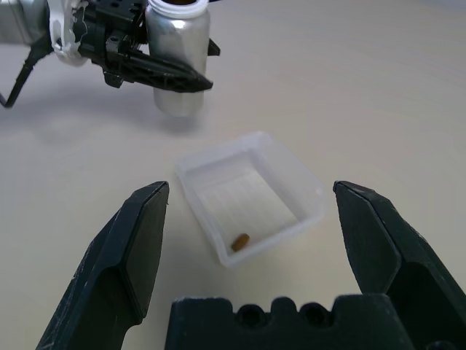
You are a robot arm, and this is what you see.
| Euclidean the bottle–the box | 0.16 metres. |
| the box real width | 0.12 metres. |
